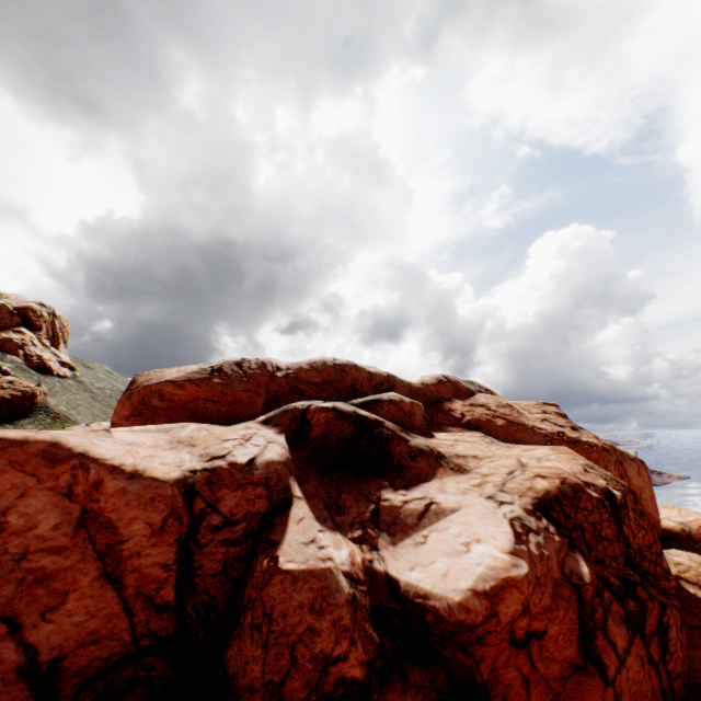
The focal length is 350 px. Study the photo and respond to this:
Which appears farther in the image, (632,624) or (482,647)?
(632,624)

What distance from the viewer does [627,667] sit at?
12.5 metres

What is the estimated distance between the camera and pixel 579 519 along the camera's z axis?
15617 millimetres

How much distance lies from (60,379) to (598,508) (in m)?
82.3

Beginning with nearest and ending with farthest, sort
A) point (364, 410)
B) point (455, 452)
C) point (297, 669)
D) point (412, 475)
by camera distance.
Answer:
point (297, 669), point (412, 475), point (455, 452), point (364, 410)

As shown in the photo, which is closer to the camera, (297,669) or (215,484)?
(297,669)

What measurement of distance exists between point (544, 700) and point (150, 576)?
1432cm

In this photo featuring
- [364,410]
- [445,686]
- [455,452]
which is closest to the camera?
[445,686]

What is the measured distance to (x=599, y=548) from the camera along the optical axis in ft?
48.8

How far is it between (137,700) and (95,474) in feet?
26.6

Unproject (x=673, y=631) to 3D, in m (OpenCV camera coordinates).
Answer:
(13.00, 11.32, 14.12)

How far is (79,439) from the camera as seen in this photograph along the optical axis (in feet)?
48.9

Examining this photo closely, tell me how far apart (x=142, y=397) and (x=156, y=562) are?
13932 mm

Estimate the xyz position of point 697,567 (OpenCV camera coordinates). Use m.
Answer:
(20.07, 12.59, 20.30)

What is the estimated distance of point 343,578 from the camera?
12.4m

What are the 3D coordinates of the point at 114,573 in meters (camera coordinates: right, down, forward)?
(-8.80, 8.31, 13.07)

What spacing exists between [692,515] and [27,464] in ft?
175

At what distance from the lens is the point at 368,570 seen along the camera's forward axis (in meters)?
13.7

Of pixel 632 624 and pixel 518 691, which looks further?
pixel 632 624

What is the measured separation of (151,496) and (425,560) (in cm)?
1119

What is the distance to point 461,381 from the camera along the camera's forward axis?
37406mm

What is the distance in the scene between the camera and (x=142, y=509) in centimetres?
1380

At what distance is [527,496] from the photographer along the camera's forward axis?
54.3 feet
